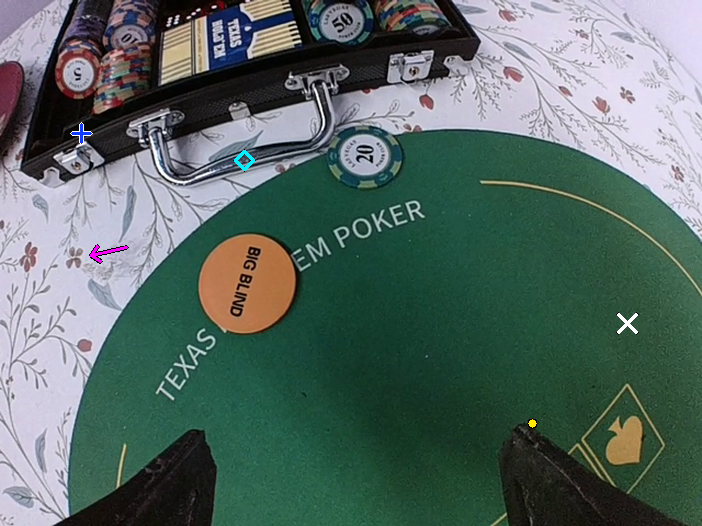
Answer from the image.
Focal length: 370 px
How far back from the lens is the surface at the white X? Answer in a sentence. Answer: The surface at the white X sits 17.1 centimetres from the camera.
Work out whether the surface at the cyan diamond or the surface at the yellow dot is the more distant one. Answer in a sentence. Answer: As for the surface at the cyan diamond and the surface at the yellow dot, the farther away is the surface at the cyan diamond.
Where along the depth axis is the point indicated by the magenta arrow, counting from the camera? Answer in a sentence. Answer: From the lens, the point indicated by the magenta arrow is about 18.3 centimetres away.
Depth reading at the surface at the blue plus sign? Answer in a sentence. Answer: The range from the camera to the surface at the blue plus sign is 16.9 centimetres.
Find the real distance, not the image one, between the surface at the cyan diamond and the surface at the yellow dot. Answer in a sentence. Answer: In the real scene, the surface at the cyan diamond and the surface at the yellow dot are separated by 20.0 centimetres, point to point.
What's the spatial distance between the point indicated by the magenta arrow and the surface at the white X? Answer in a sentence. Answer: The distance from the point indicated by the magenta arrow to the surface at the white X is 31.2 centimetres.
